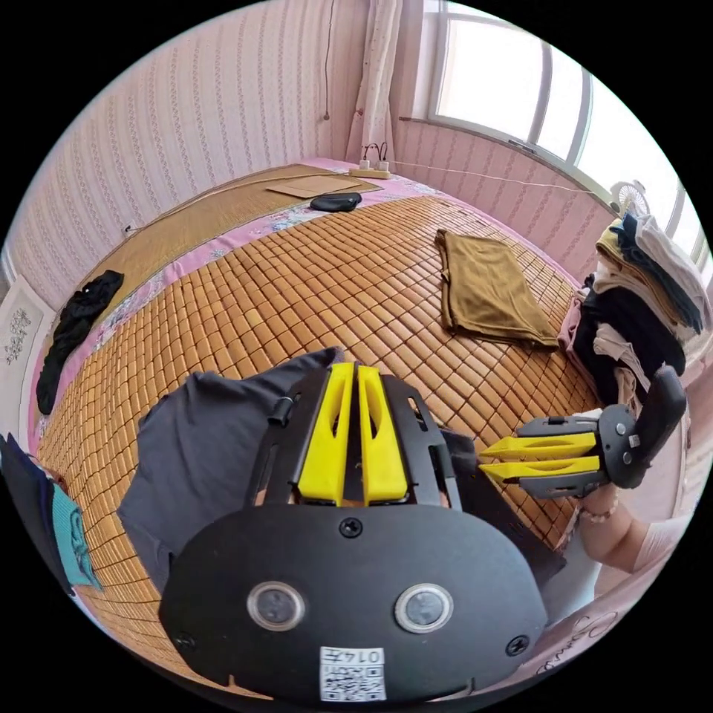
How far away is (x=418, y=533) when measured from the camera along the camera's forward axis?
0.142 ft

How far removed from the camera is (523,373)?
10.63 inches

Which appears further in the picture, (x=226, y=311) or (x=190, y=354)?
(x=226, y=311)

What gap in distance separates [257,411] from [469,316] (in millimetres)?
339

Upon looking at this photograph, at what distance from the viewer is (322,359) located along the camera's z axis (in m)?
0.265

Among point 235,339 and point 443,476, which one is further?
point 235,339

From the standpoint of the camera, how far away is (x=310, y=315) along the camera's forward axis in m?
0.309

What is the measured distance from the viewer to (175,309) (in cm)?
31.4

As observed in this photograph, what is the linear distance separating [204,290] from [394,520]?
0.476m

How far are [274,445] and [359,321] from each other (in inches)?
10.00

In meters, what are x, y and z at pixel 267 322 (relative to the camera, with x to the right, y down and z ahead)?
(-0.140, -0.063, 0.299)

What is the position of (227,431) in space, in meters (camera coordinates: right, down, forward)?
(-0.160, 0.082, 0.218)

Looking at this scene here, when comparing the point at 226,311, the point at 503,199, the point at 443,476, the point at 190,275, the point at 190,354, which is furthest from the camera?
the point at 503,199

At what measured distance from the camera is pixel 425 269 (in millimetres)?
380

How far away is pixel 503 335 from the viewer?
0.963 feet

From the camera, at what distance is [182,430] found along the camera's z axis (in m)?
0.205

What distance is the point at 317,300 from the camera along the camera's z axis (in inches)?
12.80

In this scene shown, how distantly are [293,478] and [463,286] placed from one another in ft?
1.254

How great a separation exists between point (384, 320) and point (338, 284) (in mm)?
112

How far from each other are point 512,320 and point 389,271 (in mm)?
240

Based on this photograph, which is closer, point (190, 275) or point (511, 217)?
point (190, 275)

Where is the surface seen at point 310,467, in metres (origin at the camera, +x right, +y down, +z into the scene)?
(-0.017, 0.036, 0.066)

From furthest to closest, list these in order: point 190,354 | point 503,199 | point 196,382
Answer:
point 503,199, point 190,354, point 196,382
